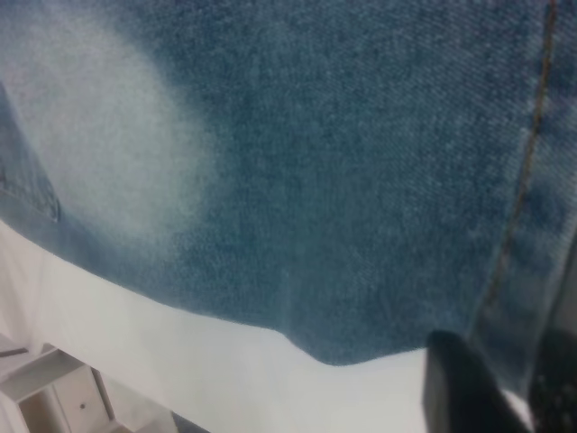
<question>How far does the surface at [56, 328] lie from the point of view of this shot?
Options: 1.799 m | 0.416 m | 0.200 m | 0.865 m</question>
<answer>0.416 m</answer>
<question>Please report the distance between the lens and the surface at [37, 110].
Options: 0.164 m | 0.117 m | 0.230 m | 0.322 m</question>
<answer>0.230 m</answer>
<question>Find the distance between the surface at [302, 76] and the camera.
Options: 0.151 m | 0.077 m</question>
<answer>0.151 m</answer>
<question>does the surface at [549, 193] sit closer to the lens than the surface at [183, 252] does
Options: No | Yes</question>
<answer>Yes</answer>
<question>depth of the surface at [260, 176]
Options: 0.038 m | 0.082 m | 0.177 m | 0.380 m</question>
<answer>0.177 m</answer>
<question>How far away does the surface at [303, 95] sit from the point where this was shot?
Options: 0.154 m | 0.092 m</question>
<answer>0.154 m</answer>
